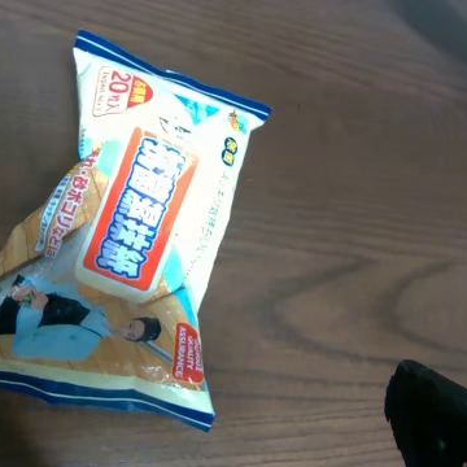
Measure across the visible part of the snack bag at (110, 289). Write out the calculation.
Real size ≈ 20.4 cm
Edge pixels: (64, 401), (196, 82)
Size in pixels = √((196 - 64)² + (401 - 82)²) = 345 px
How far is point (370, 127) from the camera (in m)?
0.38
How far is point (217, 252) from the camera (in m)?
0.28
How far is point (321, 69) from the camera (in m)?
0.40
